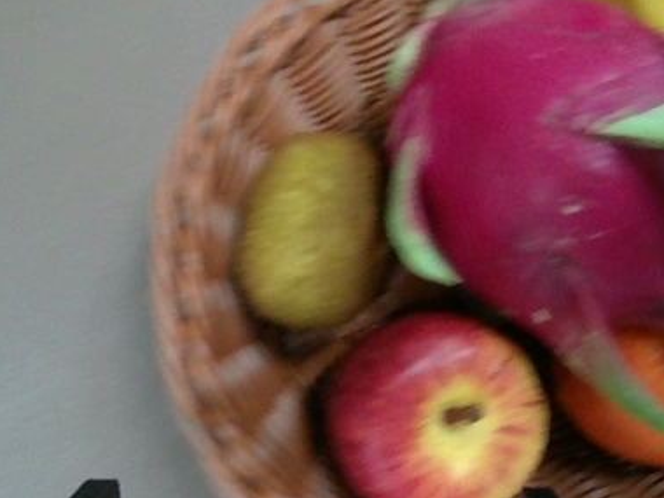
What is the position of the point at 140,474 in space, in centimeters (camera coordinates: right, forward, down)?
(-7.5, 26.6, 8.9)

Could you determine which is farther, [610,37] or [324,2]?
[324,2]

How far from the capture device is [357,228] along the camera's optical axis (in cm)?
21.9

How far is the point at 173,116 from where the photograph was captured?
11.02 inches

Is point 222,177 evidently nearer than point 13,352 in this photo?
Yes

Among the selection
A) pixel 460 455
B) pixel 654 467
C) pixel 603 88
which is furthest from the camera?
pixel 654 467

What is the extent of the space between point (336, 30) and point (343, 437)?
0.450ft

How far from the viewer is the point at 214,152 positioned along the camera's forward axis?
0.718ft

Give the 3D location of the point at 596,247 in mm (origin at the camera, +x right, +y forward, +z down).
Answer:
(74, 186, 0)

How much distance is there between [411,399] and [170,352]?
7.6 cm

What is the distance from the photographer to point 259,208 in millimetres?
220

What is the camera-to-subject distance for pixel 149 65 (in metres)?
0.280

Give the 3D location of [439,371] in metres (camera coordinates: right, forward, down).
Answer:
(0.034, 0.211, 0.038)

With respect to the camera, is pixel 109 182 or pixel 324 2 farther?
pixel 109 182

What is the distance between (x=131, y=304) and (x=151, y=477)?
0.225ft

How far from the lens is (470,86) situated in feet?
0.658

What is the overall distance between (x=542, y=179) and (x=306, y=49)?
94mm

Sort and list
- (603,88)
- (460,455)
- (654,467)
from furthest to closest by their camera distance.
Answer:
(654,467) → (460,455) → (603,88)

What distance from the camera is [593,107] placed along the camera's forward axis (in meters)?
0.183

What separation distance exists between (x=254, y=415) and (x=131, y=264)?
8.7 centimetres

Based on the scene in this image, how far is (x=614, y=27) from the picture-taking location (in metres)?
0.199

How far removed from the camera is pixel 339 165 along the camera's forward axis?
0.724ft

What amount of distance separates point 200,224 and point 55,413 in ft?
0.357
